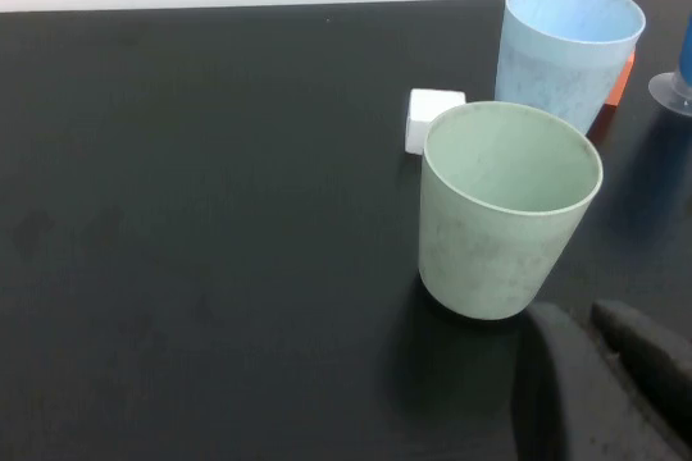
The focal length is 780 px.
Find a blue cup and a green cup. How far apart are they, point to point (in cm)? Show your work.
Blue cup: at (559, 44), depth ≈ 43.9 cm
Green cup: at (510, 176), depth ≈ 38.9 cm
Difference across the image ≈ 8.4 cm
Depth difference = 43.9 − 38.9 = 5.0 cm
Total distance = √(difference across the image² + depth difference²) = √(8.4² + 5.0²) = 9.8 cm
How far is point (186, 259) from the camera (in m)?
0.41
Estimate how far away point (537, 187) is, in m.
0.38
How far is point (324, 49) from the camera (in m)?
0.59
